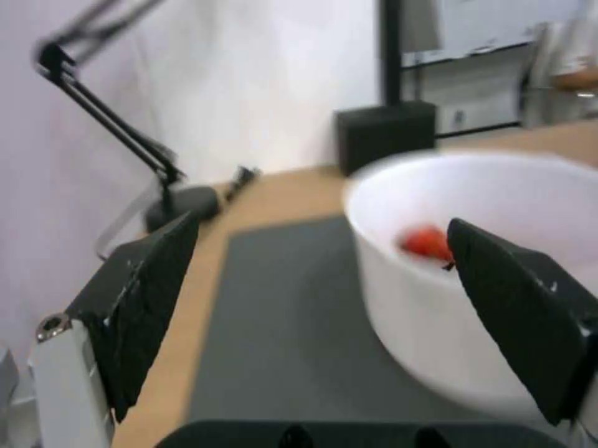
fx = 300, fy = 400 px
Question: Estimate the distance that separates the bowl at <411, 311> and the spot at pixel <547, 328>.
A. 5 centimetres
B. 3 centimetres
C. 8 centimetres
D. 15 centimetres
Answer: D.

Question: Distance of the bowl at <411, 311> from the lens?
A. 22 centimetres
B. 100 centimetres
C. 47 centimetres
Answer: A.

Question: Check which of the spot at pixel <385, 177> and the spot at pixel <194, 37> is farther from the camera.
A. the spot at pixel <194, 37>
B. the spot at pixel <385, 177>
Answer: A.

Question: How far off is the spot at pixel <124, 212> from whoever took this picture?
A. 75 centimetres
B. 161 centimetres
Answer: A.

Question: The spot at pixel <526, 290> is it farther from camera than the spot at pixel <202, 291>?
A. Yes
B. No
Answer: B.

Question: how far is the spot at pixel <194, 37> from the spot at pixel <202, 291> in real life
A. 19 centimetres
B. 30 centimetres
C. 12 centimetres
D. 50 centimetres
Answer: D.

